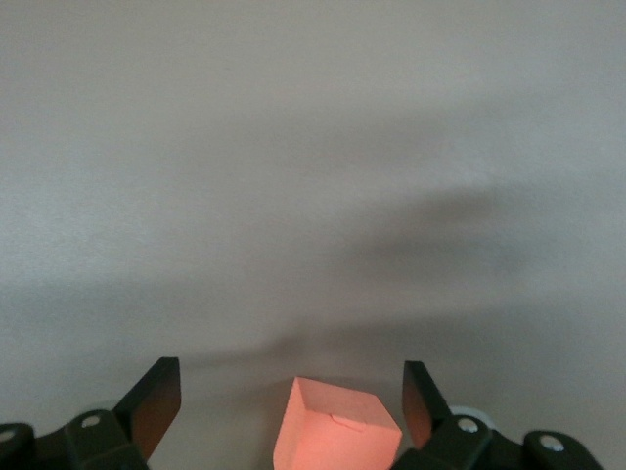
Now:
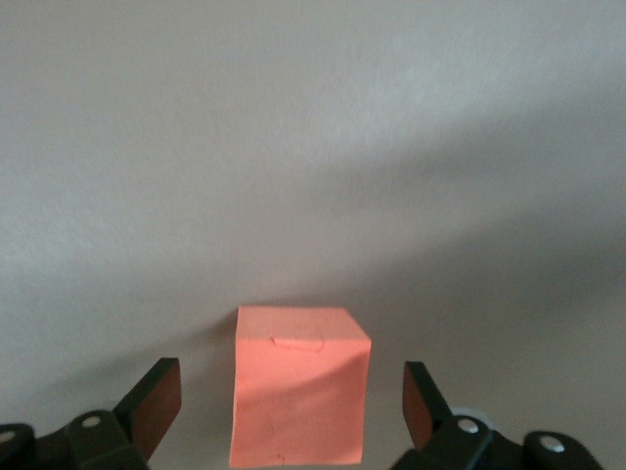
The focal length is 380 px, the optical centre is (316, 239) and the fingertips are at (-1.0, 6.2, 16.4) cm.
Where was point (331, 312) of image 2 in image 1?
[367, 398]
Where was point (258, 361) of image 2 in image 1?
[315, 430]
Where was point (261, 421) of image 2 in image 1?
out of view
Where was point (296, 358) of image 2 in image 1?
[345, 436]
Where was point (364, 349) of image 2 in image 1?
[396, 439]
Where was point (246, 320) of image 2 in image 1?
[302, 391]
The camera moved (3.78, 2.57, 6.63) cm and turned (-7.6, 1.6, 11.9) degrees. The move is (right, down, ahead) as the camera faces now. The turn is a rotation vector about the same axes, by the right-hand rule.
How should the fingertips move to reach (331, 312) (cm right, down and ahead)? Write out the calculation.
Same point in image 1: (367, 398)
Lens distortion: small
Without the rotation = (367, 398) rotated by (7.6, -1.6, -11.9) degrees = (379, 329)
Disparity in x = 379 - 331 = 48 px
Pixels from centre = 379 - 316 = 63 px
Depth = (focal length · move right - pixels from centre · move ahead) / disparity = (380 · 3.78 - 63 · 6.63) / 48 = (1436.4 - 417.69) / 48 = 1018.71 / 48 = 21.2 cm
Right of the camera = (x - centre x) · depth / focal length = (331 - 316) · 21.2 / 380 = 0.8 cm
Down from the camera = (y - centre y) · depth / focal length = (312 - 239) · 21.2 / 380 = 4.1 cm
Offset = (right, down, depth) - fingertips = (0.8, 4.1, 21.2) - (-1.0, 6.2, 16.4) = (1.8, -2.1, 4.8) cm
Is that point where the fingertips would close? no
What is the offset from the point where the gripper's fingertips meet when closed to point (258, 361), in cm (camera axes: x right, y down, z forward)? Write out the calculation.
Same point in image 1: (315, 430)
Lens distortion: small
Without the rotation = (315, 430) rotated by (7.6, -1.6, -11.9) degrees = (337, 368)
Disparity in x = 337 - 258 = 79 px
Pixels from centre = 337 - 316 = 21 px
Depth = (focal length · move right - pixels from centre · move ahead) / disparity = (380 · 3.78 - 21 · 6.63) / 79 = (1436.4 - 139.23) / 79 = 1297.17 / 79 = 16.4 cm
Right of the camera = (x - centre x) · depth / focal length = (258 - 316) · 16.4 / 380 = -2.5 cm
Down from the camera = (y - centre y) · depth / focal length = (361 - 239) · 16.4 / 380 = 5.3 cm
Offset = (right, down, depth) - fingertips = (-2.5, 5.3, 16.4) - (-1.0, 6.2, 16.4) = (-1.5, -0.9, 0.0) cm
Is that point where the fingertips would close? yes
